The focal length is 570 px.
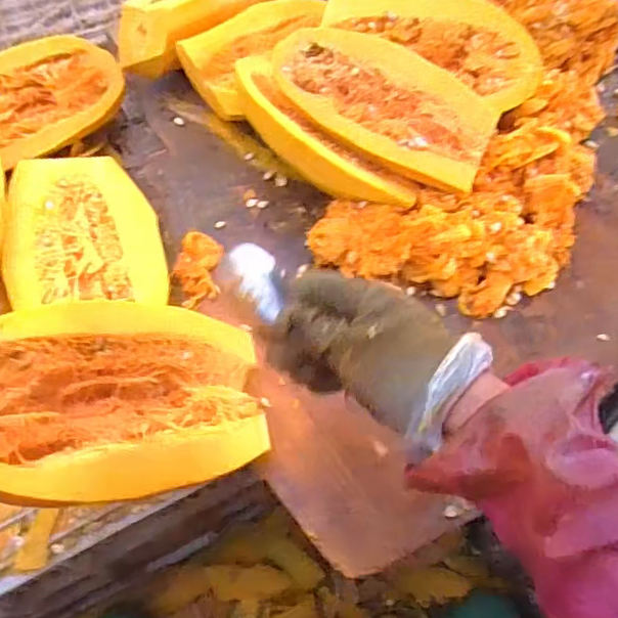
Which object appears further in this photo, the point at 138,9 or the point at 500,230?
the point at 138,9

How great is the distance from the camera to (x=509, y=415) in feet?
0.844

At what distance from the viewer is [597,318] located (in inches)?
19.71

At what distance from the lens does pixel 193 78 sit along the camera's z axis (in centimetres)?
55.0

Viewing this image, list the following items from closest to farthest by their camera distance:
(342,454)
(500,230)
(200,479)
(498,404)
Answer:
(498,404) < (200,479) < (342,454) < (500,230)

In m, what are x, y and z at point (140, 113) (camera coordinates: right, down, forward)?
(-0.178, -0.207, 0.598)

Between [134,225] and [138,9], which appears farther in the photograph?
[138,9]

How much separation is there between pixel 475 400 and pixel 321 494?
0.632 feet

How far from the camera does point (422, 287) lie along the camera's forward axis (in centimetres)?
50.8

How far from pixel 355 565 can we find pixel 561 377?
0.222m

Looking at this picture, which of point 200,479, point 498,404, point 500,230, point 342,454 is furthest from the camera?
point 500,230

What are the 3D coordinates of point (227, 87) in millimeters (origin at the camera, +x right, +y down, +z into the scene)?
(-78, -213, 544)

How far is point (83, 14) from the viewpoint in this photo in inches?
27.71

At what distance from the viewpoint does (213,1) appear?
56.3 centimetres

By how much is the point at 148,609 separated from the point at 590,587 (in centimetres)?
54.8

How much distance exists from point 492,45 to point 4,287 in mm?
491

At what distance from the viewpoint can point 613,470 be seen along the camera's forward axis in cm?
24.8

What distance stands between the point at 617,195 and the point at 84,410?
519 millimetres

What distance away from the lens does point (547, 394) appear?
262 mm

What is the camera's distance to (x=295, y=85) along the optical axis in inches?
19.56

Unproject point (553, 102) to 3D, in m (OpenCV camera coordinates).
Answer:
(0.239, -0.202, 0.555)

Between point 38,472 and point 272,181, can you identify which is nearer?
point 38,472

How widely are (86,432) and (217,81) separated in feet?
1.196
